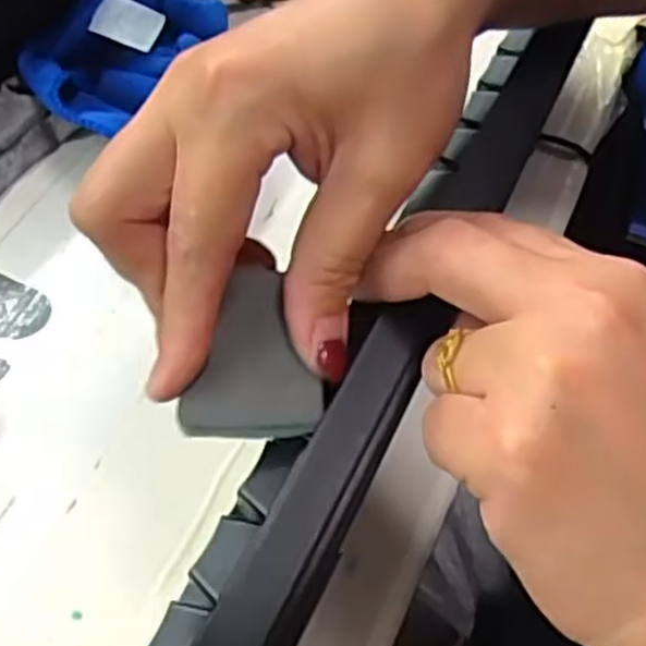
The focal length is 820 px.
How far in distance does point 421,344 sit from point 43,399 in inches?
8.13

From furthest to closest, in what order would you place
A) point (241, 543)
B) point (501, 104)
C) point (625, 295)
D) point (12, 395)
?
point (12, 395)
point (501, 104)
point (241, 543)
point (625, 295)

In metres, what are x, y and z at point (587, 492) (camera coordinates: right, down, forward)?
(0.056, 0.035, 0.186)

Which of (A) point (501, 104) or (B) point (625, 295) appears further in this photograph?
(A) point (501, 104)

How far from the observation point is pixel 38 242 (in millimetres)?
434

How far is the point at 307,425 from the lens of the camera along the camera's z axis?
235 mm

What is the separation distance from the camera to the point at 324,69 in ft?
0.673

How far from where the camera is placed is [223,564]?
22.2 centimetres

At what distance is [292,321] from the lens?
0.768 ft

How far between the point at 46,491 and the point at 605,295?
257 millimetres

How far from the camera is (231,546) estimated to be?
224mm

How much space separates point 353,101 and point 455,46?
3.8 centimetres

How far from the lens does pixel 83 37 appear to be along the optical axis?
0.441 meters

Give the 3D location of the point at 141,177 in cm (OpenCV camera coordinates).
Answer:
(-4.9, -3.9, 21.2)

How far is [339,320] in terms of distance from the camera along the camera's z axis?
0.777 ft

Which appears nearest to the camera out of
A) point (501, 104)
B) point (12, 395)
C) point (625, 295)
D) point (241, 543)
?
point (625, 295)

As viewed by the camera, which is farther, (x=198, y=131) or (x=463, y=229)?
(x=463, y=229)

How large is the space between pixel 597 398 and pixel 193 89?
122mm

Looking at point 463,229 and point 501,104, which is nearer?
point 463,229

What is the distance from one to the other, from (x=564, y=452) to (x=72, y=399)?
0.254 meters

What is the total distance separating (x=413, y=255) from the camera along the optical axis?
22.9cm

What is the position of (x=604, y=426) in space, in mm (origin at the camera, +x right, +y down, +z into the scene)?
(62, 22, 189)

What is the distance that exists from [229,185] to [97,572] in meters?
0.202
